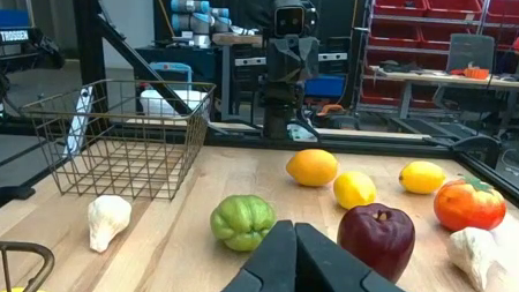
Quick one: fingertip distance to the dark red apple?
A: 24.2 cm
B: 8.5 cm
C: 14.4 cm
A: 24.2 cm
How far must the fingertips go to be at the green pepper?
A: 5.8 cm
B: 12.8 cm
C: 28.1 cm
C: 28.1 cm
lateral delta fingertips to the tomato-like orange fruit
A: 24.2 cm to the left
B: 24.2 cm to the right
B: 24.2 cm to the right
how much further does the gripper need to advance to be level with the tomato-like orange fruit
A: 5.3 cm
B: 31.4 cm
C: 17.3 cm
D: 9.5 cm
B: 31.4 cm
